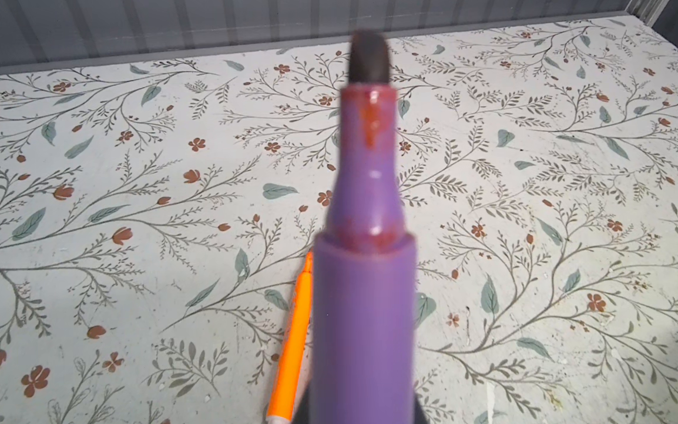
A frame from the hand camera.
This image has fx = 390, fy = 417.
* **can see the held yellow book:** nope
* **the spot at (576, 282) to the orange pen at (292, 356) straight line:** 9.5 in
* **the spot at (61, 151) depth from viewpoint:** 15.1 in
